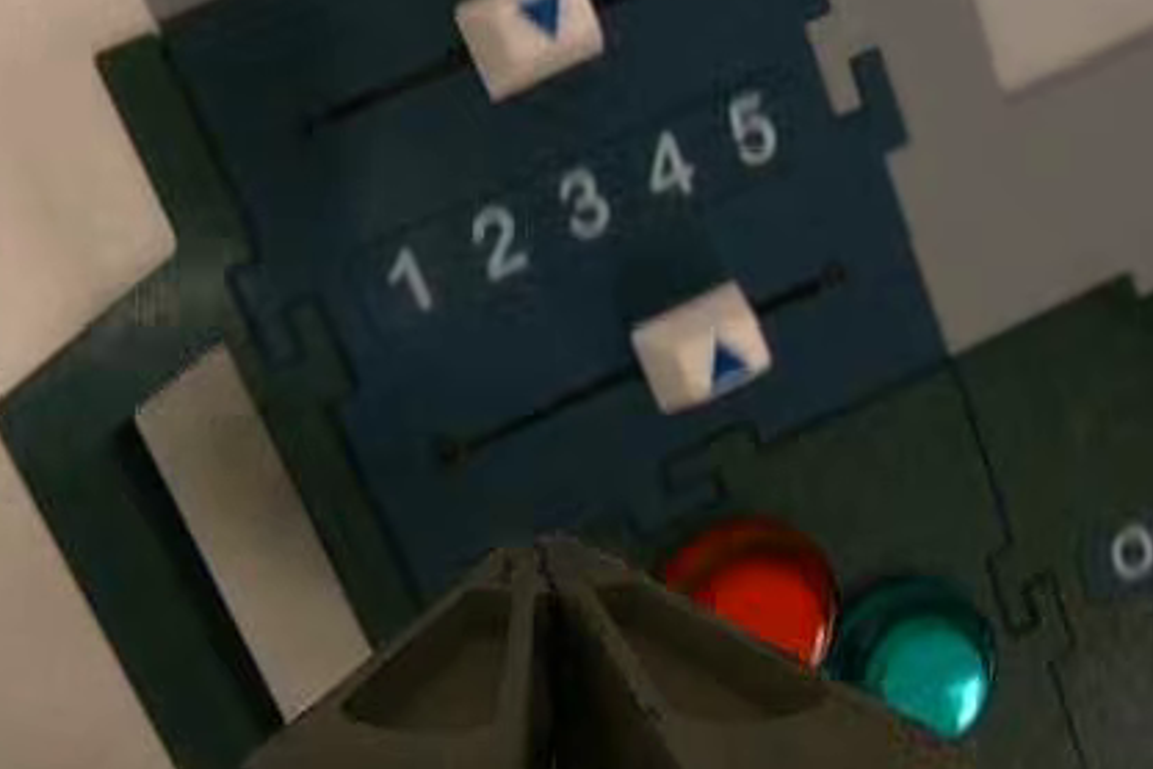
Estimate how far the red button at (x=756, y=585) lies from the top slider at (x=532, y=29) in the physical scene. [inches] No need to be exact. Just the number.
4
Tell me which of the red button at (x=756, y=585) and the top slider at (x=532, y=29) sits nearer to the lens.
top slider
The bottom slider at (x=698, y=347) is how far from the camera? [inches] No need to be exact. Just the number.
7
